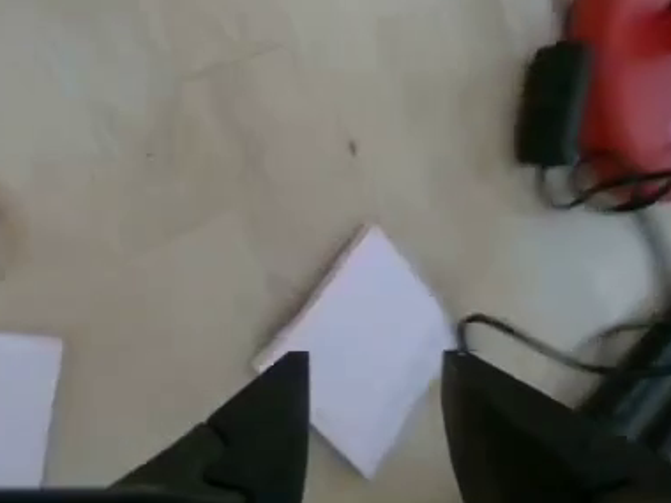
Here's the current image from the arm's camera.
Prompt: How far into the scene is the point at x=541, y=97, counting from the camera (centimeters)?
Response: About 31.0 centimeters from the camera.

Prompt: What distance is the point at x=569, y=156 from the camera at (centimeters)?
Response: I'd say 30.6 centimeters.

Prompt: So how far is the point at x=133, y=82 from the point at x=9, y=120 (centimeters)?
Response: The distance is about 4.1 centimeters.

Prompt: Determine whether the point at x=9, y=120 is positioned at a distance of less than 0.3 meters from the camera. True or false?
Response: true

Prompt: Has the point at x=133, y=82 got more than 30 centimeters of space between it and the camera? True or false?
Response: false

